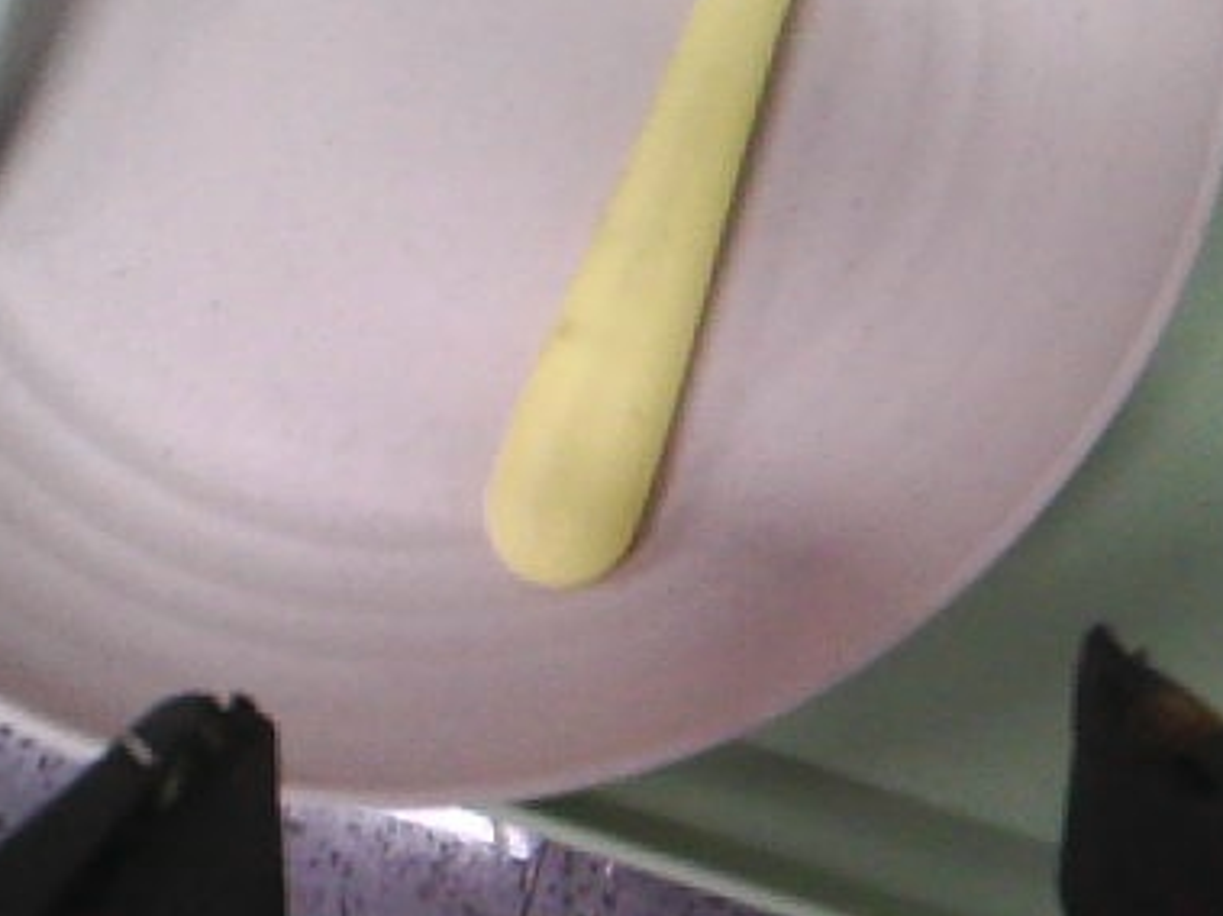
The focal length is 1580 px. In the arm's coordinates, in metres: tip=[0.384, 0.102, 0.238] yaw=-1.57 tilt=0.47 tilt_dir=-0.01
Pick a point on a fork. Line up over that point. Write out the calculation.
Fork: at (708, 179)
Spot straight below the gripper: (664, 684)
Error right in the image ~ 0.008 m
Error up in the image ~ 0.072 m
Image right, in the arm's axes = (cos(yaw), sin(yaw)) = (cos(-1.57), sin(-1.57)) = (0.001, -1.000)
Image up, in the arm's axes = (-sin(yaw), cos(yaw)) = (1.000, 0.001)
Move = error right * image right + error up * image up = 0.008 * (0.001, -1.000) + 0.072 * (1.000, 0.001) = (0.072, -0.008) m
Goal = tip + move = (0.384, 0.102) + (0.072, -0.008) = (0.456, 0.094) m
Length of the move = sqrt(0.072**2 + (-0.008)**2) = 0.072 m
Lined up before moving (within 0.02 m)? 0.072 >= 0.02, so no
